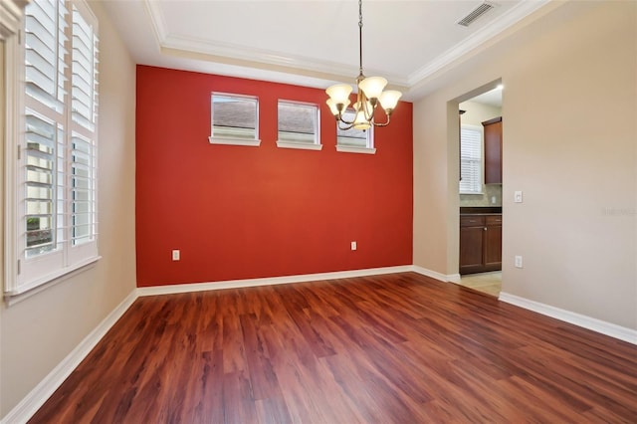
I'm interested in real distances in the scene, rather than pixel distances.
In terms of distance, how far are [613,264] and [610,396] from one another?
1237 millimetres

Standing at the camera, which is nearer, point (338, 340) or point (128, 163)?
point (338, 340)

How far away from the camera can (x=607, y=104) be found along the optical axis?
2.23m

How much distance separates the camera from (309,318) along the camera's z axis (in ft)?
8.48

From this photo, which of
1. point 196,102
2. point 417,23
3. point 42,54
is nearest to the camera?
point 42,54

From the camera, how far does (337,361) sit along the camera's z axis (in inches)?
72.8

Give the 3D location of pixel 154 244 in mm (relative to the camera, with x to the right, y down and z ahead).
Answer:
(-1972, 390, 3262)

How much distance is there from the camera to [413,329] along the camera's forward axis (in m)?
2.33

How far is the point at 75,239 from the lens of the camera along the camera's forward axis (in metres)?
1.80

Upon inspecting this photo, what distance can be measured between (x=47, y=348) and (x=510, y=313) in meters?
3.63

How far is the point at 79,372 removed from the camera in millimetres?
1706

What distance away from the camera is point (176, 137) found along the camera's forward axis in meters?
3.32

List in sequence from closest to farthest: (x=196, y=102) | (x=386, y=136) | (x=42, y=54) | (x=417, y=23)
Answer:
(x=42, y=54) < (x=417, y=23) < (x=196, y=102) < (x=386, y=136)

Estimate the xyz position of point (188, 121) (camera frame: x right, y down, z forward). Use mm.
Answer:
(-1611, -1117, 3357)

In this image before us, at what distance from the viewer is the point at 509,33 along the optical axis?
8.73ft

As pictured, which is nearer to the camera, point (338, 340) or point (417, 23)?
point (338, 340)

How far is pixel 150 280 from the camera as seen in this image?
3254mm

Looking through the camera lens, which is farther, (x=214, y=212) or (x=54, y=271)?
(x=214, y=212)

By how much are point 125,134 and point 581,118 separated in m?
4.39

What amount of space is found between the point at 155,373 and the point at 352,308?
179 cm

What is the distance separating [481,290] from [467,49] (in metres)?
2.91

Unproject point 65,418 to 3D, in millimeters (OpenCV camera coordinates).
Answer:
(-1251, 1020, 1337)

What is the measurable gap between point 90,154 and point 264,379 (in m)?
2.02
